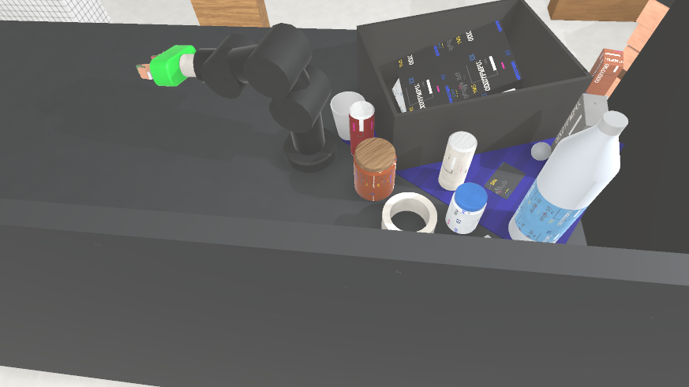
For this image, determine the depth of the spot at column 476, row 203. I need it in m. Just the number.

0.691

What depth does the camera see the bottle @ column 570, row 181 at? I need it in m. Just the number.

0.567

hey which is further back, the jar @ column 374, row 169 or the spot at column 595, row 358

jar @ column 374, row 169

How far away does the book @ column 459, row 68 sit from the point where this was shot? I need it in m. Just the number.

0.823

Depth estimate for the ball @ column 541, row 151, please. I need it in m. Just the number.

0.832

Let me know the depth of the spot at column 494, row 149. I need it in m. Just the number.

0.880

Please compare the spot at column 384, row 111 and the spot at column 574, row 42 and say which is nearer to the camera.

spot at column 384, row 111

